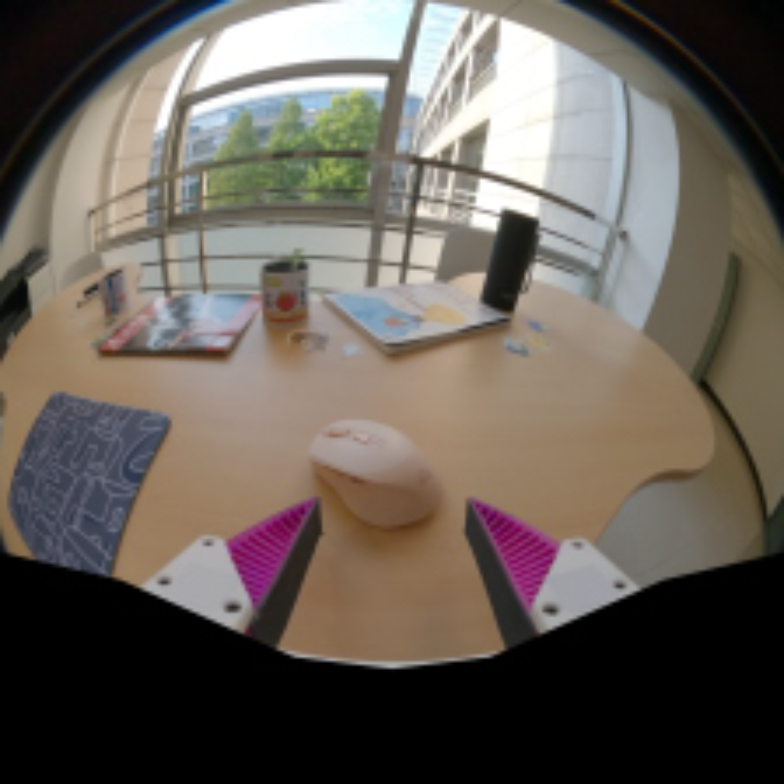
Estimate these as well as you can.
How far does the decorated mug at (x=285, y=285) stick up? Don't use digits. Eight centimetres
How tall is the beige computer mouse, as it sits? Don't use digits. Four centimetres
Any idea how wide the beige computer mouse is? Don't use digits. Seven centimetres
